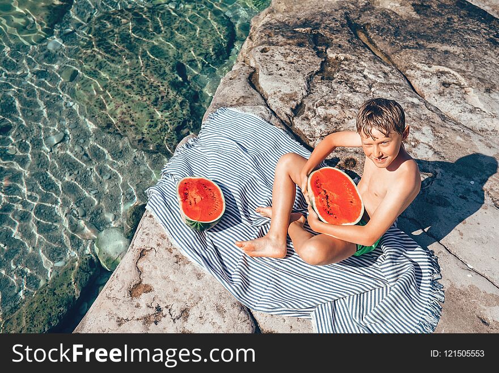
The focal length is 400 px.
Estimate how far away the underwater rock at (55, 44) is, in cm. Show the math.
Edge pixels: (47, 44), (61, 44)
Real size ≈ 30.4 cm
Size in the image = 61 − 47 = 14 px
Distance = focal length × real size / size in the image = 400 × 30.4 / 14 = 868.6 cm
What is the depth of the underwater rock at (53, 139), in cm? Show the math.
Edge pixels: (45, 144), (64, 134)
Real size ≈ 38.2 cm
Size in the image = √((64 − 45)² + (144 − 134)²) = 21 px
Distance = focal length × real size / size in the image = 400 × 38.2 / 21 = 727.6 cm
